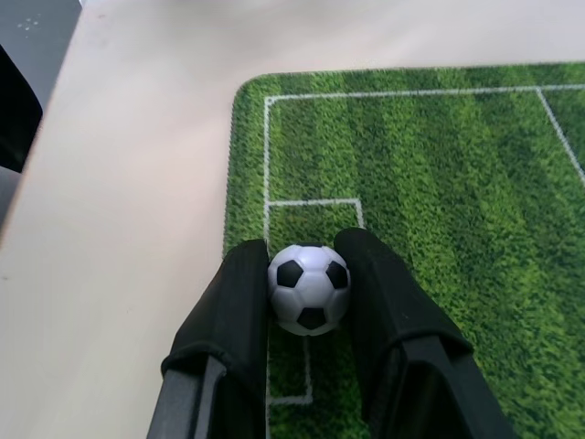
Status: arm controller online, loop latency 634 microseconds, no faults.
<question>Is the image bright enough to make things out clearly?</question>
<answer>Yes, the scene is brightly lit and easy to make out.</answer>
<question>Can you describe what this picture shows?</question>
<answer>Two black gripper fingers are on either side of a small black and white soccer ball above a green mat printed like a soccer field, which lies on a pale surface.</answer>
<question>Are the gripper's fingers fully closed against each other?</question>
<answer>No, they are partly open, with an object between their tips.</answer>
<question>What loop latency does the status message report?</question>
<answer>The reported loop latency is 634 microseconds.</answer>
<question>Pixel (295,172) — depth?</question>
<answer>0.121 m</answer>
<question>Compare the depth of the tiny soccer ball located at (309,287) and pixel (551,58). Which is farther?</question>
<answer>pixel (551,58)</answer>
